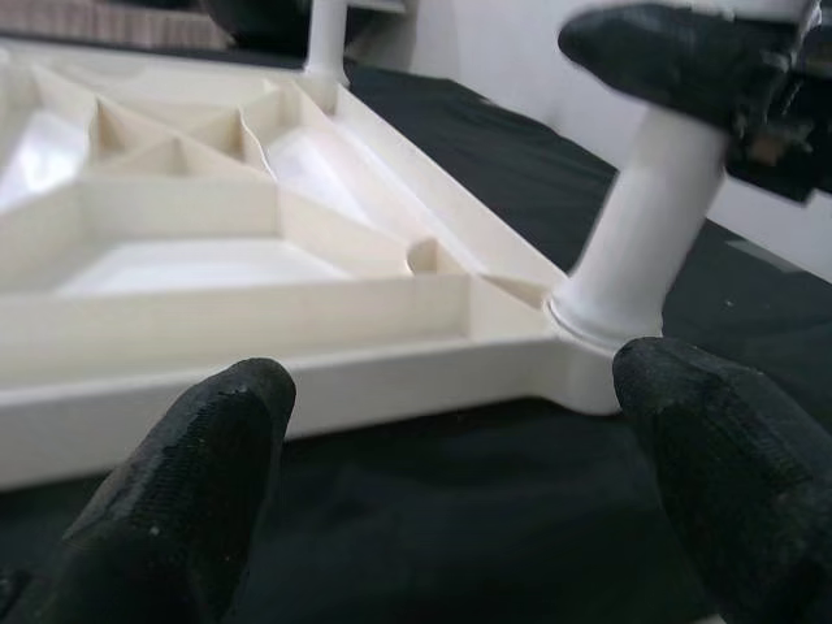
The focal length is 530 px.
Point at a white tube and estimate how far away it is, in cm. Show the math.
Location: (611, 302)
Edges: (592, 342), (704, 125)
Size in pixels = sqrt((704 - 592)**2 + (342 - 125)**2) = 244 px
True size ~ 10.5 cm
Distance = focal length * true size / size in pixels = 530 * 10.5 / 244 = 22.8 cm
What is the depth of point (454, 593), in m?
0.179
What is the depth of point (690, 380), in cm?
8.0
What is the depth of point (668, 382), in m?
0.083
